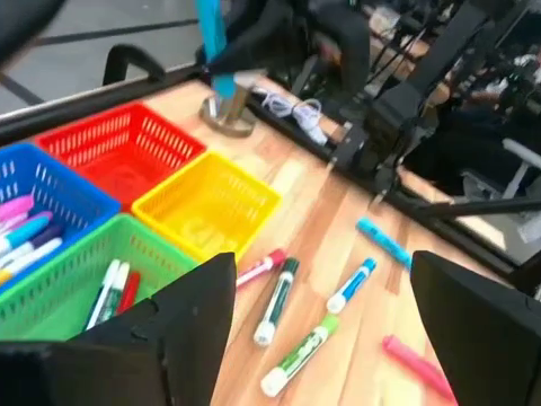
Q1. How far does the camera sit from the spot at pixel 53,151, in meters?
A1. Roughly 0.389 meters.

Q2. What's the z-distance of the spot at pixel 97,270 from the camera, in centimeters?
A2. Roughly 34.3 centimeters.

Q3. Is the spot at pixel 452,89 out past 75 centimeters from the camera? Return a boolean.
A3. True

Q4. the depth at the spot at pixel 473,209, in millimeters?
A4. Roughly 616 millimeters.

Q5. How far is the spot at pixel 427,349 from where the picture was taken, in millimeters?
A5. Roughly 451 millimeters.

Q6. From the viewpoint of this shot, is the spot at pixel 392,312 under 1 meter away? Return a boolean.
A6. True

